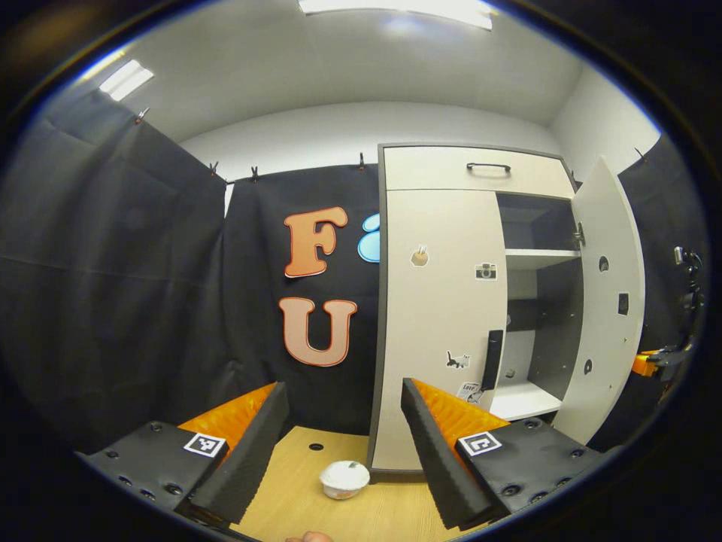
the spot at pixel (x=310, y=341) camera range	95 cm
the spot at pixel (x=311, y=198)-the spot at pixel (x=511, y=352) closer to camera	the spot at pixel (x=511, y=352)
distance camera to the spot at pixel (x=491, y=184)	49 cm
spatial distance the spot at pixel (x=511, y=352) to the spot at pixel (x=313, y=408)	86 cm
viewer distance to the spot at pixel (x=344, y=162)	110 cm
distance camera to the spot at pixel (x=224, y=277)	100 cm
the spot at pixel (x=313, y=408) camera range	91 cm
